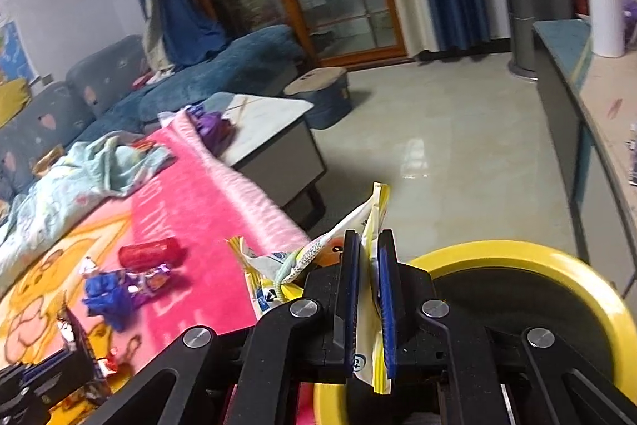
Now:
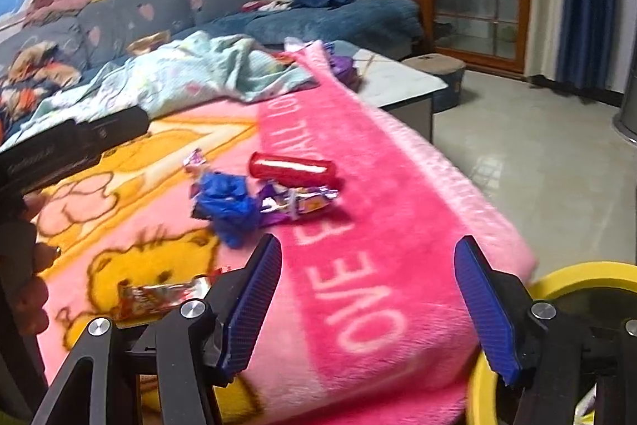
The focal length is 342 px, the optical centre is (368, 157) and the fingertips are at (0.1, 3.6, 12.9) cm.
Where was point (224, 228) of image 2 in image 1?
[109, 318]
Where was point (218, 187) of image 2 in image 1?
[94, 287]
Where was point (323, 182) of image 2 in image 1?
[167, 258]
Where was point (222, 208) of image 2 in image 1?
[98, 304]
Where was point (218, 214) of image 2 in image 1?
[98, 309]
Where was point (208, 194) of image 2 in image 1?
[90, 296]
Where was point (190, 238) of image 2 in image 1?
[95, 333]
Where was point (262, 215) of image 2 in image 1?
[131, 300]
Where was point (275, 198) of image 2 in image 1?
[135, 284]
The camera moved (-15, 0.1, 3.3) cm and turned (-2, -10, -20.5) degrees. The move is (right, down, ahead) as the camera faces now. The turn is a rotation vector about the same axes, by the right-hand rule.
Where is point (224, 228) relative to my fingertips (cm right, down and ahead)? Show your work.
Same point in image 1: (109, 318)
Lens distortion: too large to triangulate
Estimated depth ≈ 28.5 cm
Right of the camera ≈ -12.9 cm
Down from the camera ≈ 6.4 cm
From the fingertips = (right, down, depth) − fingertips = (-12.9, 6.4, 28.5) − (0.1, 3.6, 12.9) = (-13.0, 2.8, 15.6) cm
Between the fingers? no
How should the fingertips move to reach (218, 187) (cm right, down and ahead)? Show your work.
Same point in image 1: (94, 287)
Lens distortion: too large to triangulate
Estimated depth ≈ 29.1 cm
Right of the camera ≈ -13.7 cm
Down from the camera ≈ 2.7 cm
From the fingertips = (right, down, depth) − fingertips = (-13.7, 2.7, 29.1) − (0.1, 3.6, 12.9) = (-13.8, -0.9, 16.2) cm
Between the fingers? no
